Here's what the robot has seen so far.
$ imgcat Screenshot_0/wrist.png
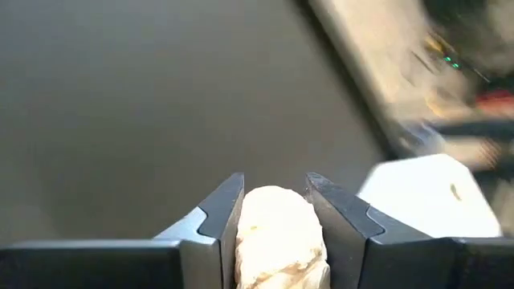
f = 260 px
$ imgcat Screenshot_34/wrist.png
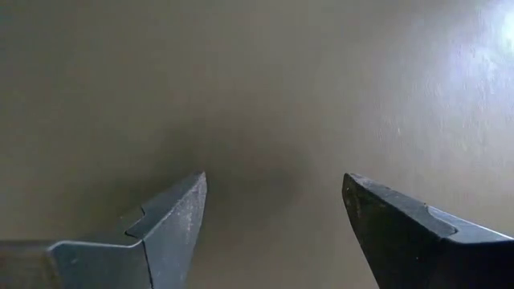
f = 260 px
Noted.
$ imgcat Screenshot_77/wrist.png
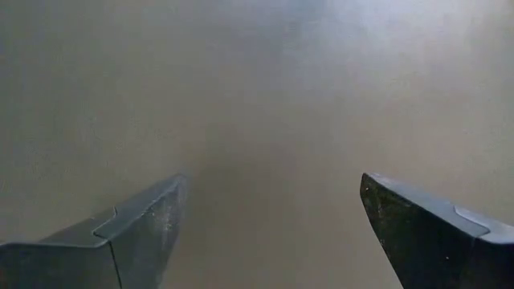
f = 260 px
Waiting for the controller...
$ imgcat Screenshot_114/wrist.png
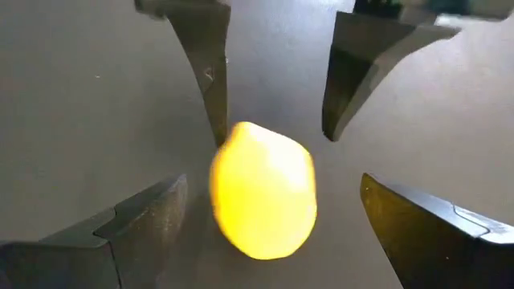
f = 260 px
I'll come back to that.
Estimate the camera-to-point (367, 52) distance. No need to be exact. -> About 122 mm.
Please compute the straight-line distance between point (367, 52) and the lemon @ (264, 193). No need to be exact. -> About 81 mm.
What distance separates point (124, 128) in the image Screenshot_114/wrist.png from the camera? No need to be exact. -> About 156 mm.
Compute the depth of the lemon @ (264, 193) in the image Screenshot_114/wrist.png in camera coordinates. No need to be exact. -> About 109 mm.
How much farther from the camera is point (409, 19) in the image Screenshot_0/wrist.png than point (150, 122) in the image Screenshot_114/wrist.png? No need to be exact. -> 1943 mm.
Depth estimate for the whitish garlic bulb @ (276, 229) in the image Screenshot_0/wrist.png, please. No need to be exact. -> About 78 mm.
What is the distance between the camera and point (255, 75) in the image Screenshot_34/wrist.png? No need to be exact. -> About 111 mm.
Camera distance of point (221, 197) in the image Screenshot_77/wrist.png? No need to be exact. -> About 175 mm.
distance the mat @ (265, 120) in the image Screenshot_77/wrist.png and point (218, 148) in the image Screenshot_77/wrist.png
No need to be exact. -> About 39 mm.
